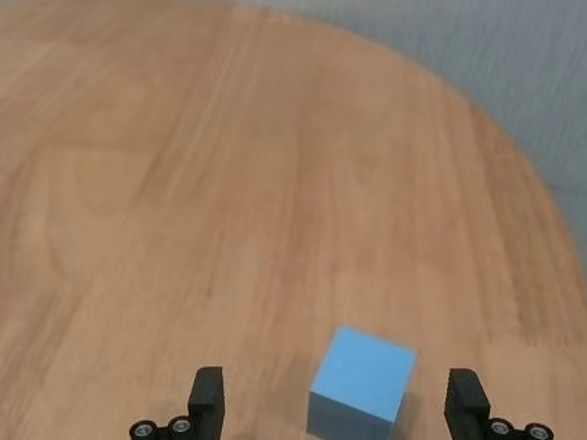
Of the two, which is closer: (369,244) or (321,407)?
(321,407)

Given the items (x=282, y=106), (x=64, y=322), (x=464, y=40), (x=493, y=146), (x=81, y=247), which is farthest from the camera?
(x=464, y=40)

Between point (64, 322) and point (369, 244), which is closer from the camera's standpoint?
point (64, 322)

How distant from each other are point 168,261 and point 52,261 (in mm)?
56

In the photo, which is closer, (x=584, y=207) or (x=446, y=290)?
(x=446, y=290)

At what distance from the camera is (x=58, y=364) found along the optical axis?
220 mm

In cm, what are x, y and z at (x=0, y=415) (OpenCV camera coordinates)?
(-11.0, 7.4, 20.3)

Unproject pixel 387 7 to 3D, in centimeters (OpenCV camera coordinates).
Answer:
(7.8, -17.6, 45.9)

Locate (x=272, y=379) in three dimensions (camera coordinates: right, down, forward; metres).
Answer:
(-0.008, 0.064, 0.217)

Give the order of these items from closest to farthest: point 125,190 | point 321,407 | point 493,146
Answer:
point 321,407 → point 125,190 → point 493,146

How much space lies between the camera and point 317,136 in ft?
1.132

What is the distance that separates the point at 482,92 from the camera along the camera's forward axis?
47.3 centimetres

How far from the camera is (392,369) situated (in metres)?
0.186

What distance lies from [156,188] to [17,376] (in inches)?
4.89

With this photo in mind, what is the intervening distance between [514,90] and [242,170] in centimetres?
27.1

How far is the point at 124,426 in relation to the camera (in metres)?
0.201

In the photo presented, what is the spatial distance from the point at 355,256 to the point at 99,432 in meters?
0.138

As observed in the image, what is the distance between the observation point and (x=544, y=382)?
0.217 meters

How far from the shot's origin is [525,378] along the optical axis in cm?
21.9

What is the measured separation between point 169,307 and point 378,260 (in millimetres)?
101

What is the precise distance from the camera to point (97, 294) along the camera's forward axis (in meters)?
0.248

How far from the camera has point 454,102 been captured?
14.98 inches

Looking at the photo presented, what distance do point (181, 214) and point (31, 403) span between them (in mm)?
117
